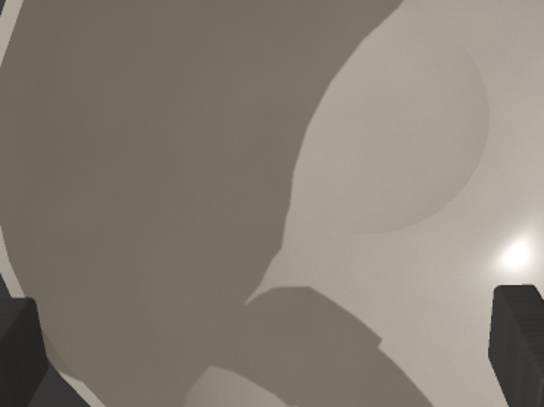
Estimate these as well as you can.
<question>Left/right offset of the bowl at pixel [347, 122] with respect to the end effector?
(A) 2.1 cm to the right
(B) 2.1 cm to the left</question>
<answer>A</answer>
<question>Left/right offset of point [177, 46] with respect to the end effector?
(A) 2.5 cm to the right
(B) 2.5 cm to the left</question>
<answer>B</answer>
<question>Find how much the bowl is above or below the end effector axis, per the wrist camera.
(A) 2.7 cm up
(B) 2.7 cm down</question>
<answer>A</answer>
